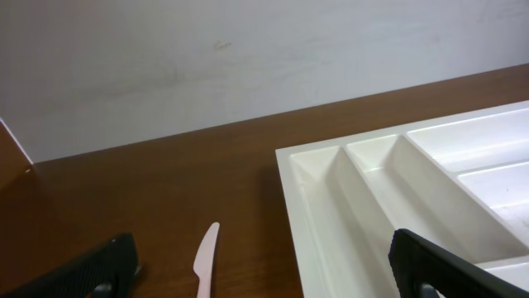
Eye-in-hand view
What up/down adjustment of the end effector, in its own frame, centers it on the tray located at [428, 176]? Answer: 3.7 inches down.
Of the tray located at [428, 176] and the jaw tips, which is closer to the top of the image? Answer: The tray located at [428, 176].
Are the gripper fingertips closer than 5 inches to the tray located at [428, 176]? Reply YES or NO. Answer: NO.
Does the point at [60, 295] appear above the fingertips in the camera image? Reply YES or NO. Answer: NO.
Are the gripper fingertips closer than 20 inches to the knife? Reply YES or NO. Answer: YES.
